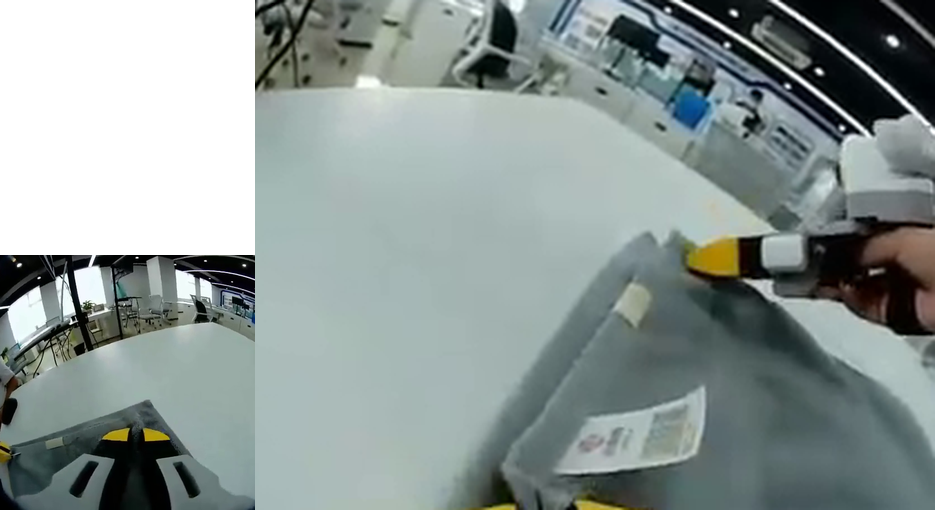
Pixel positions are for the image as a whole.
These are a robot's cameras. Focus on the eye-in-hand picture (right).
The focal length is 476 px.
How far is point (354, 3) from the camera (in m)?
2.895
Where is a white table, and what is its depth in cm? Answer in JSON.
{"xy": [358, 284], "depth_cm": 17.6}
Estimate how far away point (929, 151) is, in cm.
22.7
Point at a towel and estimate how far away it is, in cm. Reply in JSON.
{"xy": [806, 463], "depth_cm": 21.4}
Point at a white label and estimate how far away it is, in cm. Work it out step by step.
Position in the image: (633, 432)
Edges: (557, 461), (704, 420)
Apparent size = sqrt((704 - 557)^2 + (461 - 420)^2) = 153 px
True size: about 4.7 cm
Distance = focal length * true size / apparent size = 476 * 4.7 / 153 = 14.6 cm
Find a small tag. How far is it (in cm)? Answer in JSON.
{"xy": [636, 305], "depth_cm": 25.6}
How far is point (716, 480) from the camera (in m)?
0.174
